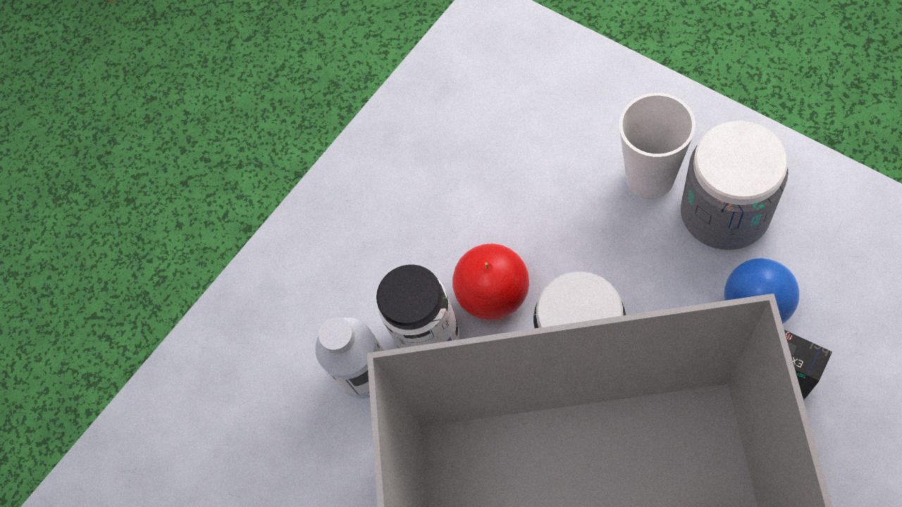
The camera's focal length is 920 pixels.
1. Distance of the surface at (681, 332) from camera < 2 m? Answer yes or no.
Yes.
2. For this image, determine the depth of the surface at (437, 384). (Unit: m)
0.764
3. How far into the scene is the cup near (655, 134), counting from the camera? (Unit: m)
0.932
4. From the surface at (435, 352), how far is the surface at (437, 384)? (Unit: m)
0.080
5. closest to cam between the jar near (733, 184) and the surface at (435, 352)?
surface at (435, 352)
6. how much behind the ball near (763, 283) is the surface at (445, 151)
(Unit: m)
0.178
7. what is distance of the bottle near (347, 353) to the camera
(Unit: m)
0.822
